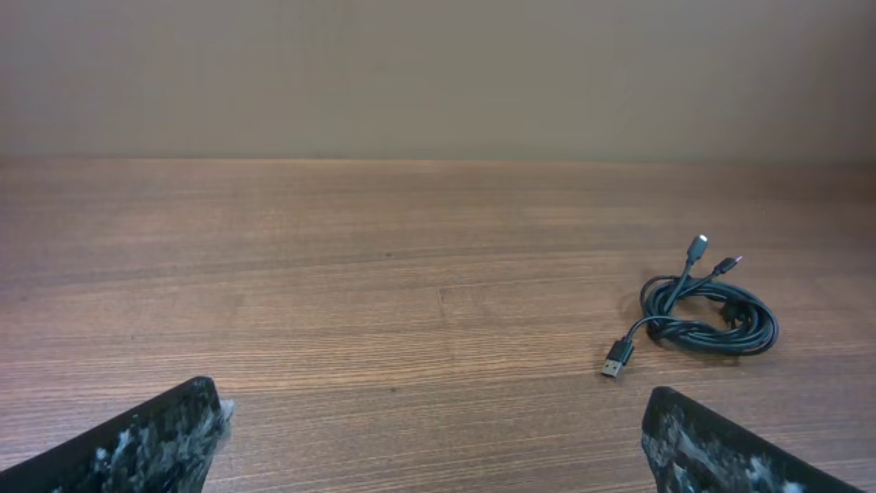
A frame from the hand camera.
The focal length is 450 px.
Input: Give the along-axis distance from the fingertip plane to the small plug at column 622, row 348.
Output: It's 19.0 centimetres.
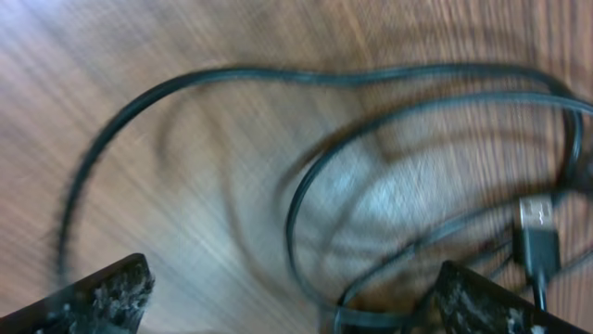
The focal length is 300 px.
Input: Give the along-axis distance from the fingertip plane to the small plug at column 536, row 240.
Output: It's 2.1 centimetres.
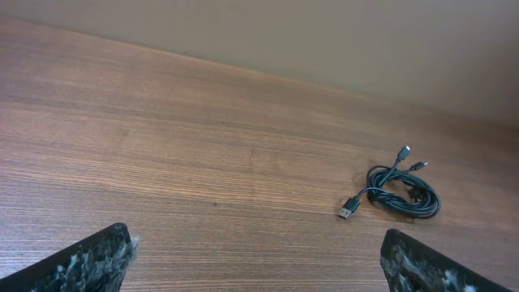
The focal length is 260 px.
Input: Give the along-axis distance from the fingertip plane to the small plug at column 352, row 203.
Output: It's 19.2 centimetres.
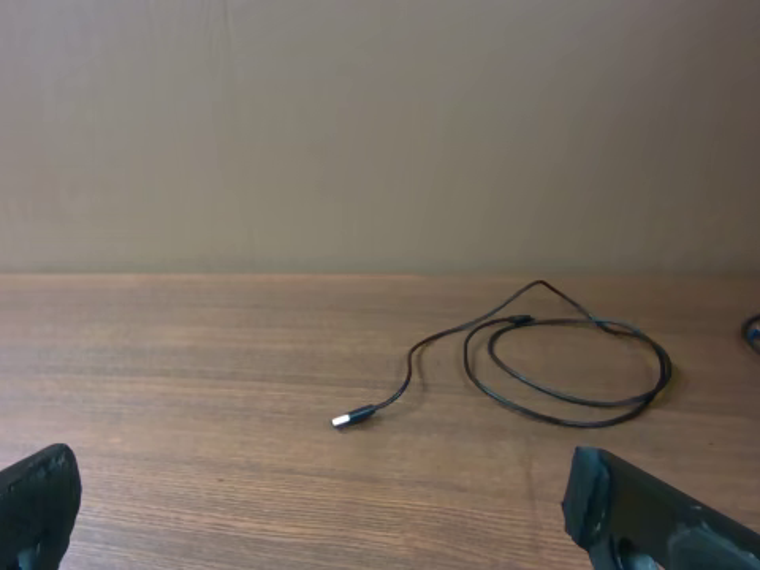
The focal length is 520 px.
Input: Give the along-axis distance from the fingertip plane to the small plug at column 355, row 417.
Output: It's 24.1 centimetres.
